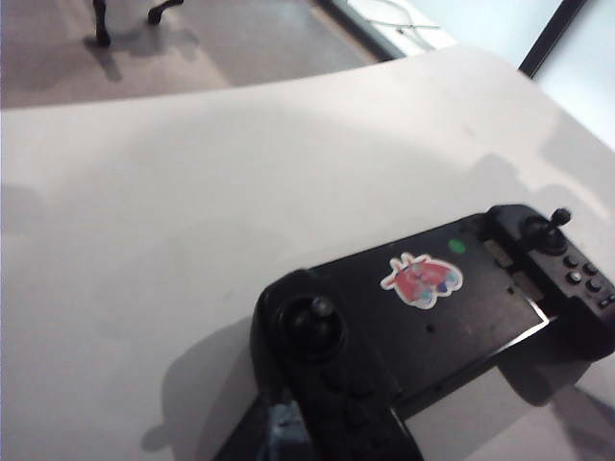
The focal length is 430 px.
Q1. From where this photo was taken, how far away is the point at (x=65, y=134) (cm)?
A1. About 27.6 cm

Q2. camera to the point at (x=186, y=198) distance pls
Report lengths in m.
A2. About 0.271 m

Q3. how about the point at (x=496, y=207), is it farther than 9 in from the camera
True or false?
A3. True

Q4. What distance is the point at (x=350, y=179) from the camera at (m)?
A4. About 0.322 m

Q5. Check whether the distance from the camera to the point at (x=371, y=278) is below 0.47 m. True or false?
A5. True

